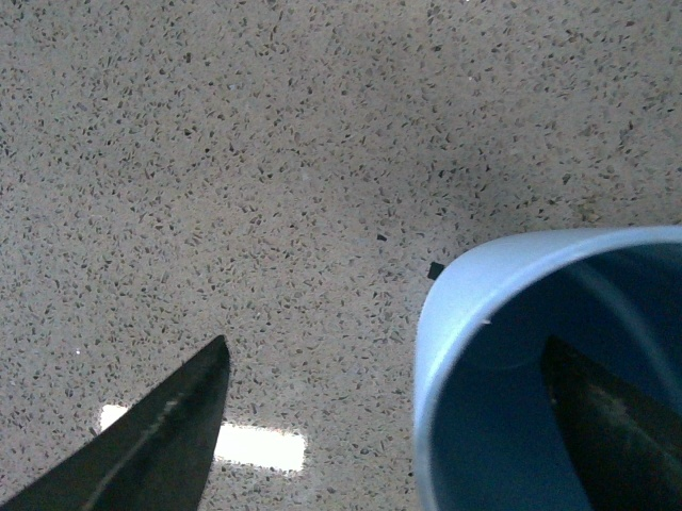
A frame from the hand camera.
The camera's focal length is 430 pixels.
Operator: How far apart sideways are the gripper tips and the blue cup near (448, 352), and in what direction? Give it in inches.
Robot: right: 0.3
